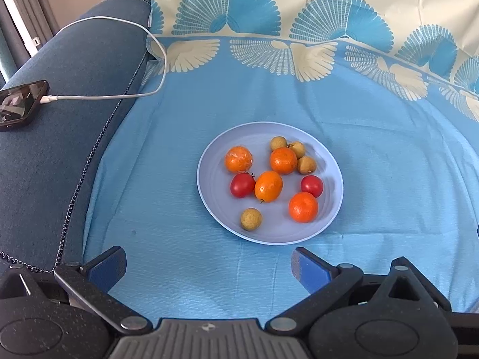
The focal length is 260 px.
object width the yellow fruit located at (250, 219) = 1.1 inches
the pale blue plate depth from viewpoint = 11.6 inches
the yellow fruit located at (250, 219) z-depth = 11.3 inches
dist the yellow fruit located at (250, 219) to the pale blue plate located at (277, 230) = 1.5 inches
